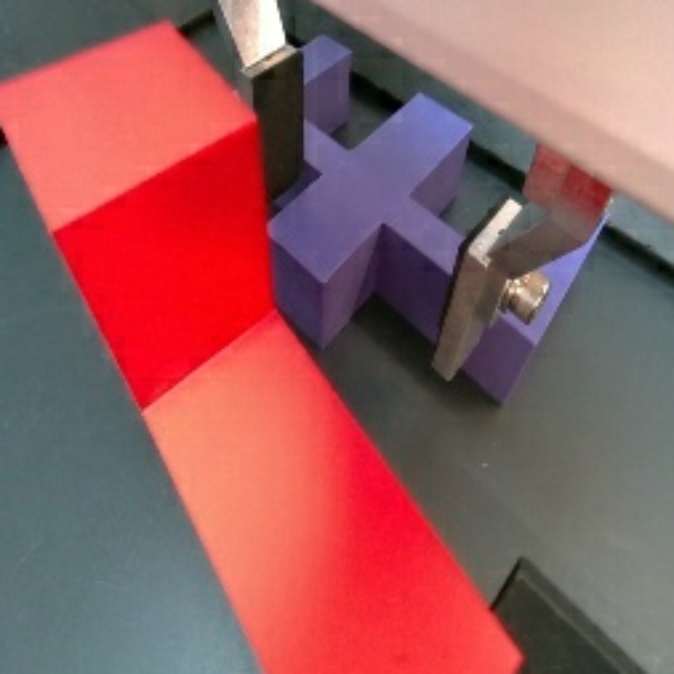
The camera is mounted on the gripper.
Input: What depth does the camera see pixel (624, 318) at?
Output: 18.1 centimetres
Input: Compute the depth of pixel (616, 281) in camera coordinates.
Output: 19.1 centimetres
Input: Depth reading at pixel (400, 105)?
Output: 24.2 centimetres
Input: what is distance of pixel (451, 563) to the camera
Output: 6.6 centimetres
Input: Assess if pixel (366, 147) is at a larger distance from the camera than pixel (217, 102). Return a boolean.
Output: True
